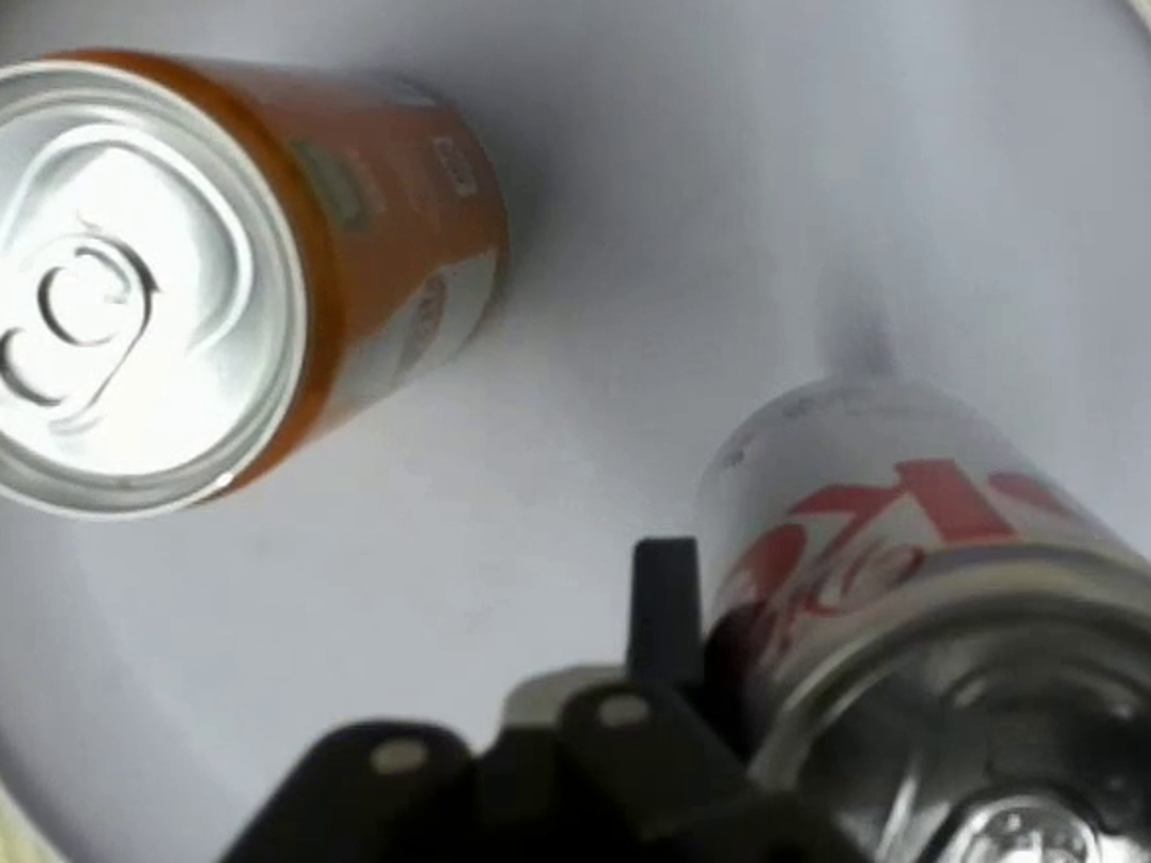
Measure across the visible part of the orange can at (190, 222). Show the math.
True span ≈ 5.4 cm
Opposite edges: (162, 511), (206, 60)
Apparent span = √((206 - 162)² + (511 - 60)²) = 453 px
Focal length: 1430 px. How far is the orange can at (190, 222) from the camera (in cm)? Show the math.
Distance from the camera = focal length · true span / apparent span = 1430 · 5.4 / 453 = 17.0 cm
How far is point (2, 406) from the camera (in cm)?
17.4
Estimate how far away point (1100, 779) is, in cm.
13.7
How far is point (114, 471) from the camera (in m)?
0.173
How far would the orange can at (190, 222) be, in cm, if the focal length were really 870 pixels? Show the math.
Distance from the camera = focal length · true span / apparent span = 870 · 5.4 / 453 = 10.4 cm
